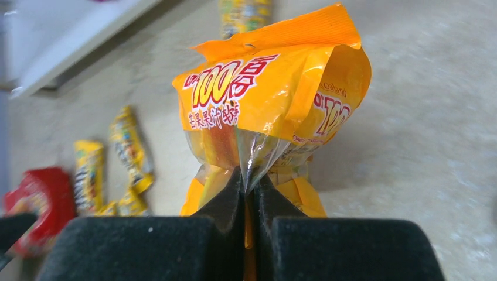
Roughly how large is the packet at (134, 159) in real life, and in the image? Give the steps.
True size ≈ 12.0 cm
Opposite edges: (117, 115), (146, 188)
Size in the image = √((146 − 117)² + (188 − 115)²) = 79 px
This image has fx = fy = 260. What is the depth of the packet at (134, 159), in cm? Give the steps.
Distance = focal length × true size ÷ size in the image = 260 × 12.0 ÷ 79 = 39.5 cm
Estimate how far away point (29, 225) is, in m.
0.335
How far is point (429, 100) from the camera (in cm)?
20.3
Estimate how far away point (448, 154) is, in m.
0.196
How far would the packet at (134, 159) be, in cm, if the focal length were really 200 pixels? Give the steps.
Distance = focal length × true size ÷ size in the image = 200 × 12.0 ÷ 79 = 30.4 cm
